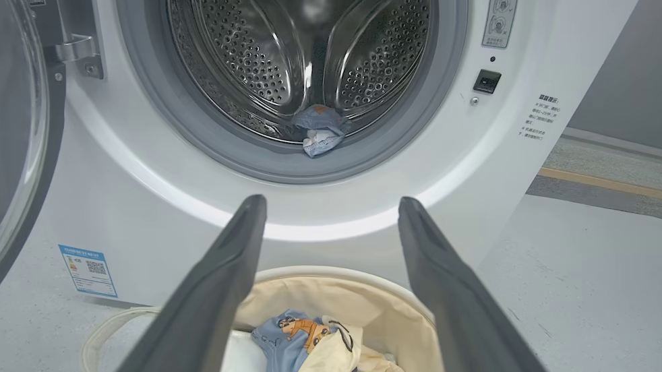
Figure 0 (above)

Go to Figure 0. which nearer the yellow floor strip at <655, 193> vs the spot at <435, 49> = spot at <435, 49>
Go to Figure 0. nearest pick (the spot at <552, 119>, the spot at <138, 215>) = spot at <552, 119>
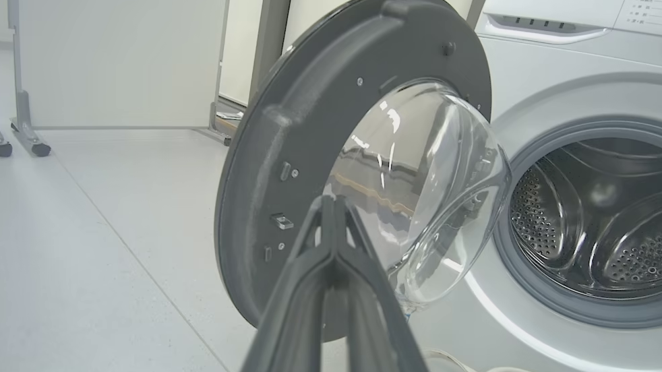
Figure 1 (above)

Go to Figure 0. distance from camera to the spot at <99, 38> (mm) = 312
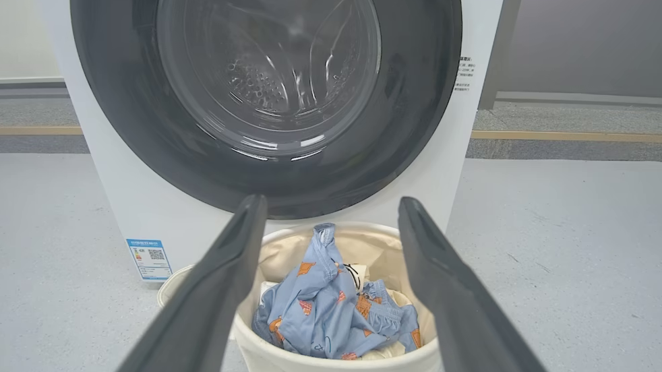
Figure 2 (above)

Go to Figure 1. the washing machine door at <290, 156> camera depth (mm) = 281
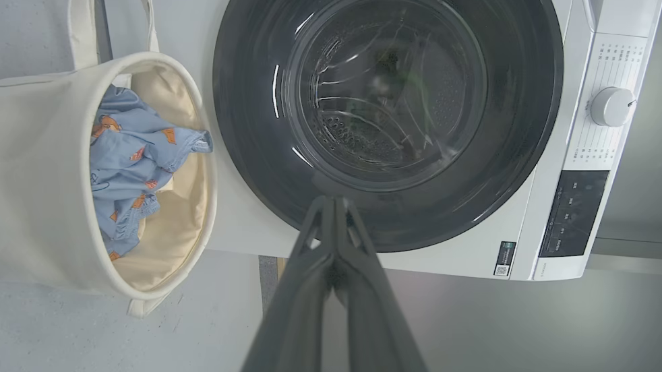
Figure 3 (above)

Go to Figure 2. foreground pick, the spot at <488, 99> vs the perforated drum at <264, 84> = perforated drum at <264, 84>
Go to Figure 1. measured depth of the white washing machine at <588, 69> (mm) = 461
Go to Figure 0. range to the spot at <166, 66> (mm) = 352
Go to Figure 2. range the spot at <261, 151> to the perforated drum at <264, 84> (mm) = 104
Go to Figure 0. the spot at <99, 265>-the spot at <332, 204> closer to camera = spot at <332, 204>
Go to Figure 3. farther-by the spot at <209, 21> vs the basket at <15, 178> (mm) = 170
